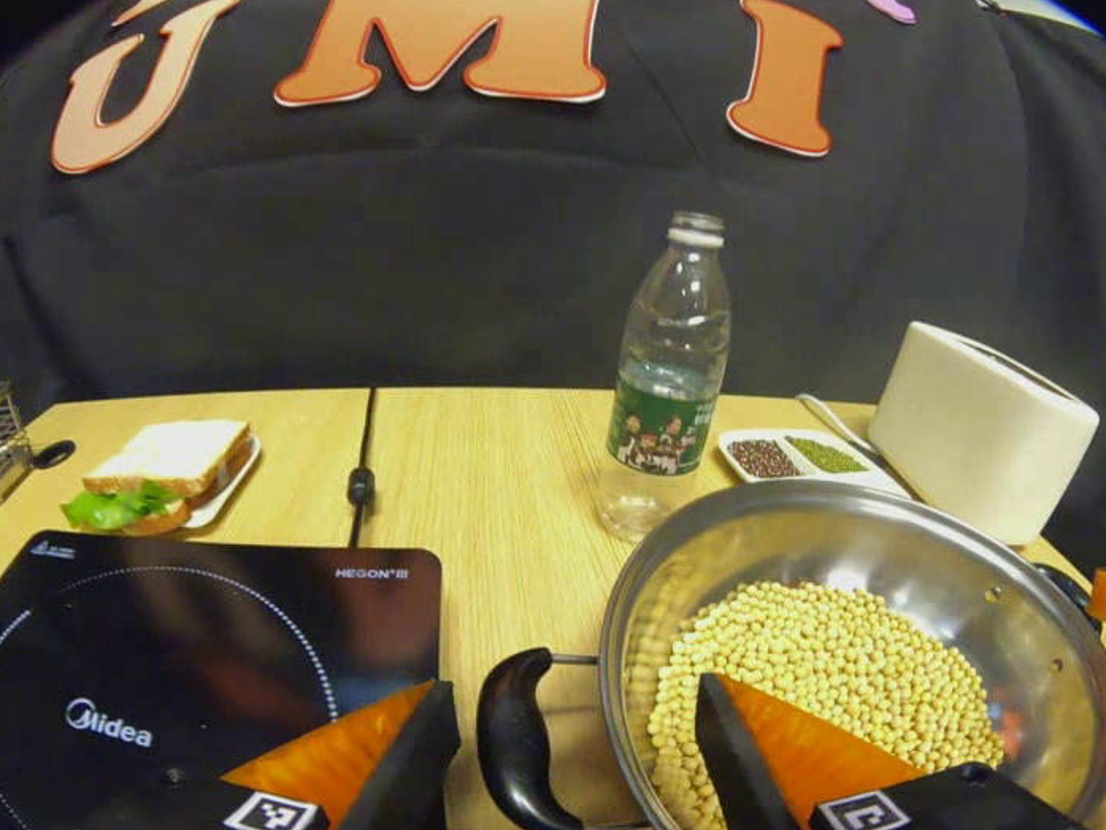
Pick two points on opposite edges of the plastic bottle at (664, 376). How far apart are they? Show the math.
Real span ≈ 5.4 cm
Edges: (620, 368), (721, 386)
Apparent span = √((721 - 620)² + (386 - 368)²) = 103 px
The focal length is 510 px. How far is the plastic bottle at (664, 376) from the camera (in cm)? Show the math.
Depth = focal length × real span / apparent span = 510 × 5.4 / 103 = 26.7 cm
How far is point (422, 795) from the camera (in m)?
0.098
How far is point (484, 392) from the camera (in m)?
0.477
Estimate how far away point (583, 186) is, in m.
0.450
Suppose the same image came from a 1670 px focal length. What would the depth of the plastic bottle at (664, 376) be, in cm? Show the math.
Depth = focal length × real span / apparent span = 1670 × 5.4 / 103 = 87.6 cm
